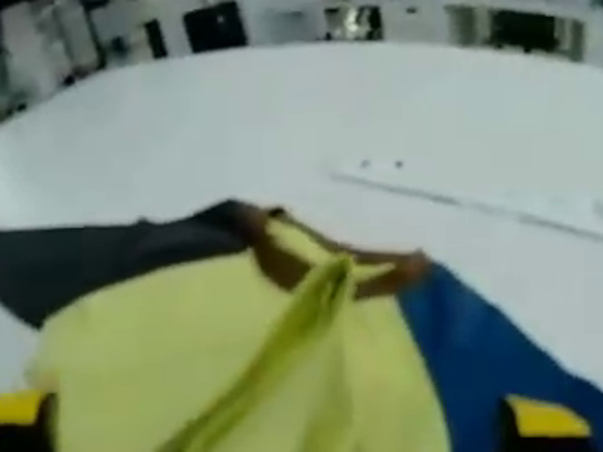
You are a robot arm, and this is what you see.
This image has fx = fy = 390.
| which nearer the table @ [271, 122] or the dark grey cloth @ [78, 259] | The dark grey cloth. |
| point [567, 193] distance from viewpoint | 289 millimetres. |
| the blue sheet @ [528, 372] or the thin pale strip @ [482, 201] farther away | The thin pale strip. |
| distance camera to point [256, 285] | 260 millimetres. |
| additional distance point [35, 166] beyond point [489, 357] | 422 millimetres. |
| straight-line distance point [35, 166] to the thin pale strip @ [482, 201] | 733 millimetres. |
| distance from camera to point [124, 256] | 310 millimetres. |
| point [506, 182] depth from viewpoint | 318 millimetres. |
